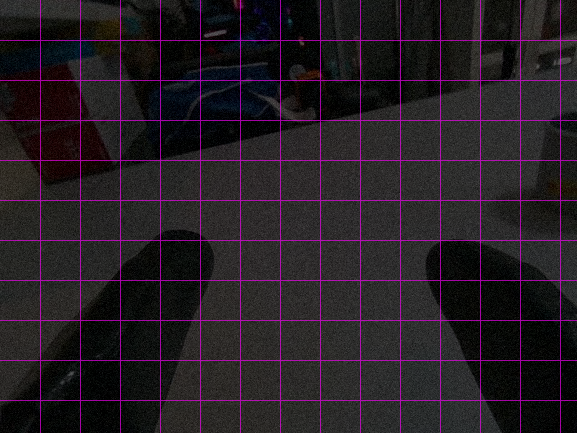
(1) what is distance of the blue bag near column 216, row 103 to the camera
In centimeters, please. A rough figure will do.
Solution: 72 centimeters
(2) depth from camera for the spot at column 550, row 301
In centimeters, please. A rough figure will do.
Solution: 7 centimeters
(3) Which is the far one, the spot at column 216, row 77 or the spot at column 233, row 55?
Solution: the spot at column 233, row 55
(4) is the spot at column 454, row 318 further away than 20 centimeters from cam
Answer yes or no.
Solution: no
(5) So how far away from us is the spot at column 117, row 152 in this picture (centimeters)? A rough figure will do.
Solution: 75 centimeters
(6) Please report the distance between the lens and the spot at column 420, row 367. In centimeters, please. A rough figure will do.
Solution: 21 centimeters
